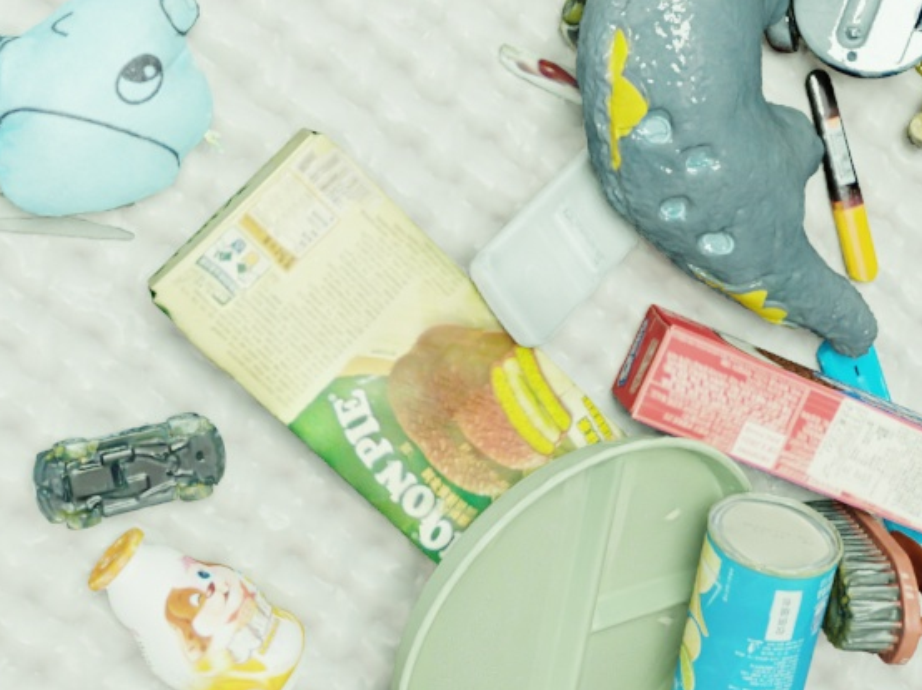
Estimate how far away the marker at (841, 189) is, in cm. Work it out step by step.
Edge pixels: (816, 69), (865, 283)
Real size across the view ≈ 12.4 cm
Apparent size = √((865 − 816)² + (283 − 69)²) = 220 px
Focal length ≈ 1530 px
Depth = focal length × real size / apparent size = 1530 × 12.4 / 220 = 86.2 cm
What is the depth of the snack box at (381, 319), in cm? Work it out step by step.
Edge pixels: (224, 204), (509, 488)
Real size across the view ≈ 20.2 cm
Apparent size = √((509 − 224)² + (488 − 204)²) = 402 px
Depth = focal length × real size / apparent size = 1530 × 20.2 / 402 = 76.9 cm
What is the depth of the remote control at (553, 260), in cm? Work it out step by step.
Edge pixels: (492, 312), (607, 201)
Real size across the view ≈ 8.2 cm
Apparent size = √((607 − 492)² + (312 − 201)²) = 160 px
Depth = focal length × real size / apparent size = 1530 × 8.2 / 160 = 78.4 cm
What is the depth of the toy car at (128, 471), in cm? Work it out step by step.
Edge pixels: (34, 494), (225, 450)
Real size across the view ≈ 9.5 cm
Apparent size = √((225 − 34)² + (494 − 450)²) = 196 px
Depth = focal length × real size / apparent size = 1530 × 9.5 / 196 = 74.2 cm
